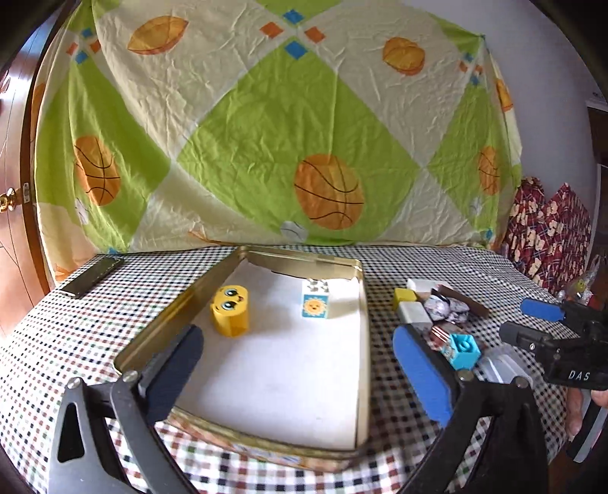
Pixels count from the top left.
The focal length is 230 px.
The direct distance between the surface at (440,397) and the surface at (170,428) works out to 192 mm.
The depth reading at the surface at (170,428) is 131 mm.
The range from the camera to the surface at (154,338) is 185 mm.
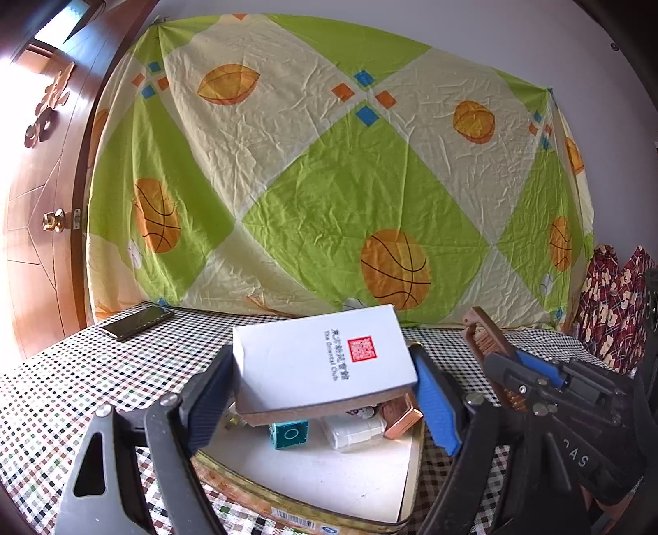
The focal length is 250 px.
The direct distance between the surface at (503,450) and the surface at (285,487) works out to 227 mm.
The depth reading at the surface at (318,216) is 457 mm.
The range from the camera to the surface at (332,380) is 94 mm.
